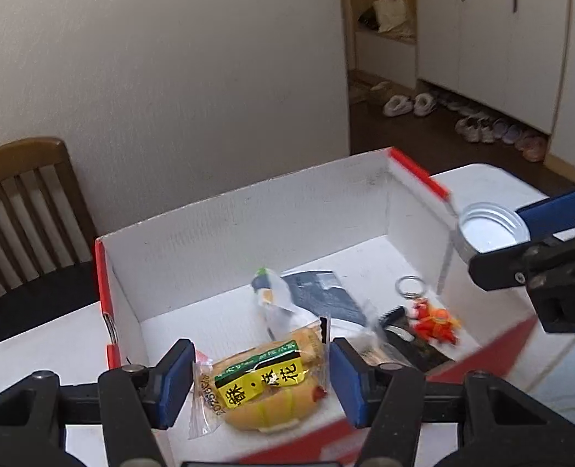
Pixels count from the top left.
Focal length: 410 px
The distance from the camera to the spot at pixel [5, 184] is 81 centimeters.
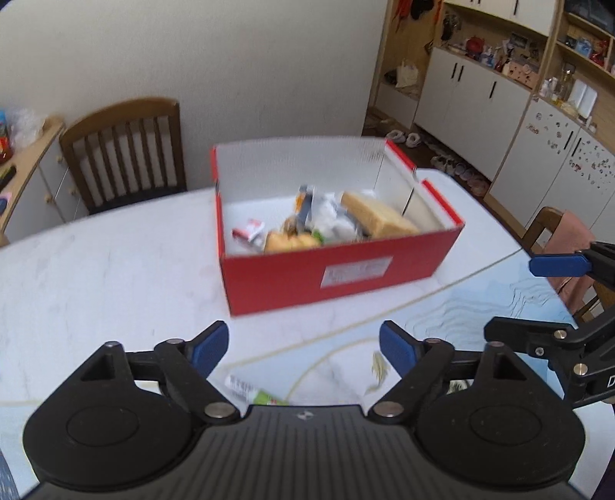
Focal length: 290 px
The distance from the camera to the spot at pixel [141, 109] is 76 centimeters.
